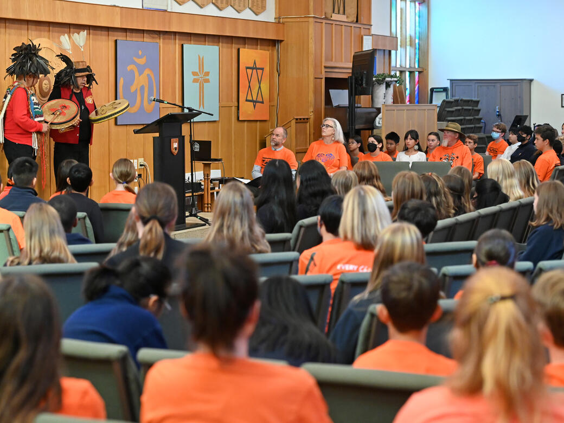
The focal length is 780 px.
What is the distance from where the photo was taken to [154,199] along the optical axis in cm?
365

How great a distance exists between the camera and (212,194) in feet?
36.5

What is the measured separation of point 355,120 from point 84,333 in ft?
35.0

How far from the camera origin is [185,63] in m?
11.0

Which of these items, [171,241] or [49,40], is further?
[49,40]

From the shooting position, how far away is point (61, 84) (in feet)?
27.8

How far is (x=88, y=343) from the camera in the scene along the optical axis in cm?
200

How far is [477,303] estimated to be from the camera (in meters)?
1.55

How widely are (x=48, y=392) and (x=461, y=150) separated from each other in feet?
30.0

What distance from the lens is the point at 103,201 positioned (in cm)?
599

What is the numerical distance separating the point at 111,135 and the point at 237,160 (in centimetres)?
265

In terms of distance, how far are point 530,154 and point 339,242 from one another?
7415 mm

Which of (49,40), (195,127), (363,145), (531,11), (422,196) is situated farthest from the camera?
(531,11)

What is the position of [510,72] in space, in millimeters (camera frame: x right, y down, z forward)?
(5841, -3543, 20100)

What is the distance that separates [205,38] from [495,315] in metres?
10.4

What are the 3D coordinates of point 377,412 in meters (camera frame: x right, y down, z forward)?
(0.23, 0.49, 1.92)

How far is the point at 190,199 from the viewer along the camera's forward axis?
10560 mm

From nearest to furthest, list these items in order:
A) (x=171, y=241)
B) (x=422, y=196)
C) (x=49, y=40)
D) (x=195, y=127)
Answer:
1. (x=171, y=241)
2. (x=422, y=196)
3. (x=49, y=40)
4. (x=195, y=127)

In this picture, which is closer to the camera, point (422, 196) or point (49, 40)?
point (422, 196)

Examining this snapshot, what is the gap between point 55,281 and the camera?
3.09 meters

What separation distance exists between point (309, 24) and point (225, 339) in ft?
37.5

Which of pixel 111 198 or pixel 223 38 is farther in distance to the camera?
pixel 223 38

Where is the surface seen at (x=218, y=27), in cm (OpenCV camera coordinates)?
(-94, -271, 1145)
